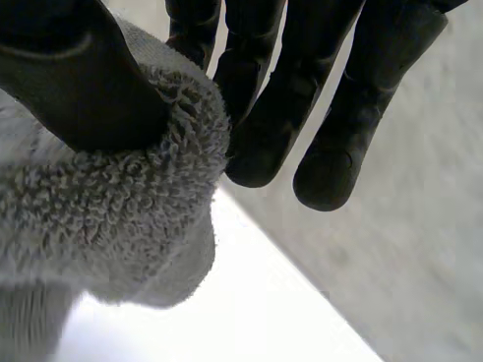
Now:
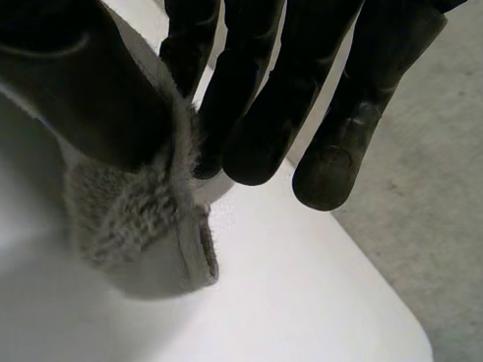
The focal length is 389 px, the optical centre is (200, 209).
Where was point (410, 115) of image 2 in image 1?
[470, 272]
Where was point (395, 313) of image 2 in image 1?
out of view
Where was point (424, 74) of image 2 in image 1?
[478, 230]
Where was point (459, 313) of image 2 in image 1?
out of view
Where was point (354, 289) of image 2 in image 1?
out of view
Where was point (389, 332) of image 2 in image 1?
out of view
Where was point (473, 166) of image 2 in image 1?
out of view
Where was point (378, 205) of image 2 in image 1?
out of view
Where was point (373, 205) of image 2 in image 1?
out of view
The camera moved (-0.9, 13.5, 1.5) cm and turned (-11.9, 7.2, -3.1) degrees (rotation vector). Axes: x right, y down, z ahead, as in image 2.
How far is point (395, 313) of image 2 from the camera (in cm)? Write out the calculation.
Match in image 1: out of view, so can't triangulate
Depth ≈ 60.9 cm
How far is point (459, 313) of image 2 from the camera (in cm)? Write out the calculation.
Match in image 1: out of view, so can't triangulate
Depth ≈ 63.2 cm
